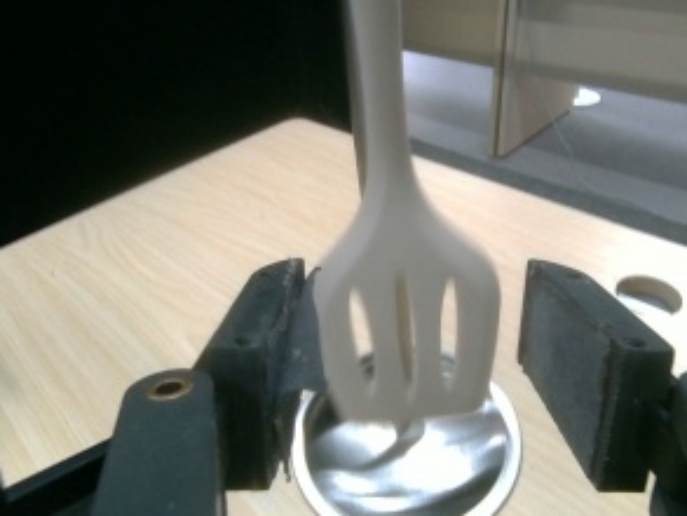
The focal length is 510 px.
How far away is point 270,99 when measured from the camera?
4.130ft

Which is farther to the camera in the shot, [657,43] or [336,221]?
[657,43]

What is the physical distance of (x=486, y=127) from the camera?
197.0 centimetres

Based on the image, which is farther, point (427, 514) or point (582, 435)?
point (427, 514)

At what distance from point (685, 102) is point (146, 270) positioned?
1456mm

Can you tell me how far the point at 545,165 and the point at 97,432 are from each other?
1.715 metres

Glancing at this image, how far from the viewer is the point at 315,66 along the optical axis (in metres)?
1.341

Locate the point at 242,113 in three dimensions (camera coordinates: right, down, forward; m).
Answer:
(-0.234, -0.336, 1.201)

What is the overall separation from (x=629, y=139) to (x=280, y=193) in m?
1.717

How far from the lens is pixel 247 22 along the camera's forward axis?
1.141 metres

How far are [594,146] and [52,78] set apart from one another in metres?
1.690

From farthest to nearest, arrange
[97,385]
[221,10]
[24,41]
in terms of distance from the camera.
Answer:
[221,10]
[24,41]
[97,385]

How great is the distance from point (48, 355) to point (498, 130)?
1.612 metres

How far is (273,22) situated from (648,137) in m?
1.448

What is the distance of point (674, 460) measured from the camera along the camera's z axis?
0.064m

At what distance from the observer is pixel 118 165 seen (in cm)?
101.3

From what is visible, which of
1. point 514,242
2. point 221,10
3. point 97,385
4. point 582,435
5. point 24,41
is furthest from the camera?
point 221,10

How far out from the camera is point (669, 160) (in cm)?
170.4

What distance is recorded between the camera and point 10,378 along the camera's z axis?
16.11 inches

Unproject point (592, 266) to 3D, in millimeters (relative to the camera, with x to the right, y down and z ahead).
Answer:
(218, 7, 435)

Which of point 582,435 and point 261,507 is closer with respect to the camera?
point 582,435

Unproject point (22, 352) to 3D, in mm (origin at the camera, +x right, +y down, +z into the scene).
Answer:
(-265, 79, 429)

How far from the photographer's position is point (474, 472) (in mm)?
299
